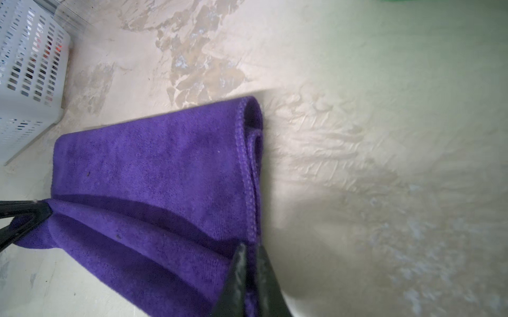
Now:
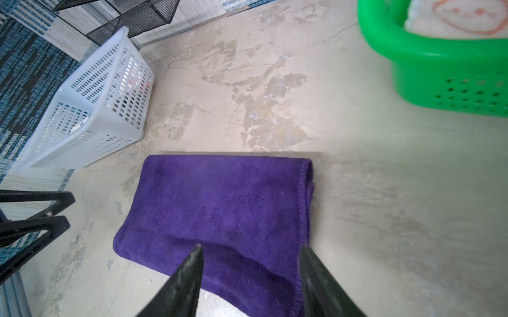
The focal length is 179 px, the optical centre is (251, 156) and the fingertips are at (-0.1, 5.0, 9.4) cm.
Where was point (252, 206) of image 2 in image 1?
[183, 180]
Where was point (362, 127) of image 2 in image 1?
[315, 50]
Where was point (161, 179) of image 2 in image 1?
[75, 163]
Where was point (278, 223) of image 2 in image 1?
[217, 196]
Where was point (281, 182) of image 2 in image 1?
[214, 137]
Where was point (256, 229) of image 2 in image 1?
[188, 211]
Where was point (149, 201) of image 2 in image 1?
[65, 195]
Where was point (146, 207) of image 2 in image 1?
[60, 204]
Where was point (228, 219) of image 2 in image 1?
[155, 203]
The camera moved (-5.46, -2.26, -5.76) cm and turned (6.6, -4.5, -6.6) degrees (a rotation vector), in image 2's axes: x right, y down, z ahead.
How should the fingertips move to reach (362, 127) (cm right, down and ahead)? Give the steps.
Same point in image 1: (315, 50)
Lens distortion: small
Corrected for the turn = (315, 50) rotated by (-6.6, 4.5, 6.6) degrees = (338, 82)
Shift in y = 82 - 127 = -45 px
Pixels from centre = 82 - 156 = -74 px
Depth = (focal length * move down - pixels from centre * move ahead) / shift = (179 * (-2.26) - (-74) * (-5.76)) / (-45) = (-404.54 - 426.24) / (-45) = -830.78 / (-45) = 18.5 cm
Right of the camera ~ 11.5 cm
Down from the camera ~ -2.7 cm
Offset = (right, down, depth) - fingertips = (11.5, -2.7, 18.5) - (-0.1, 5.0, 9.4) = (11.6, -7.7, 9.1) cm
Between the fingers? no
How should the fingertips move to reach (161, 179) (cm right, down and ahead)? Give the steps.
Same point in image 1: (75, 163)
Lens distortion: small
Corrected for the turn = (75, 163) rotated by (-6.6, 4.5, 6.6) degrees = (99, 164)
Shift in x = 99 - 161 = -62 px
Pixels from centre = 99 - 251 = -152 px
Depth = (focal length * move right - pixels from centre * move ahead) / shift = (179 * (-5.46) - (-152) * (-5.76)) / (-62) = (-977.34 - 875.52) / (-62) = -1852.86 / (-62) = 29.9 cm
Right of the camera = (x - centre x) * depth / focal length = (161 - 251) * 29.9 / 179 = -15.0 cm
Down from the camera = (y - centre y) * depth / focal length = (179 - 156) * 29.9 / 179 = 3.8 cm
Offset = (right, down, depth) - fingertips = (-15.0, 3.8, 29.9) - (-0.1, 5.0, 9.4) = (-14.9, -1.2, 20.5) cm
Between the fingers? no
